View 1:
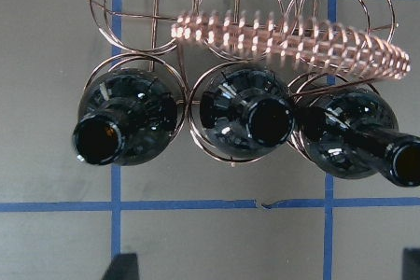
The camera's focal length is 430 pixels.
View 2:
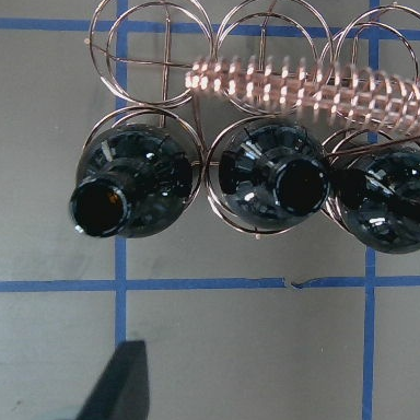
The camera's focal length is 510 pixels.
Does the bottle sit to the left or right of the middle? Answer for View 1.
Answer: left
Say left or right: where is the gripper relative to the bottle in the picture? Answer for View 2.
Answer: right
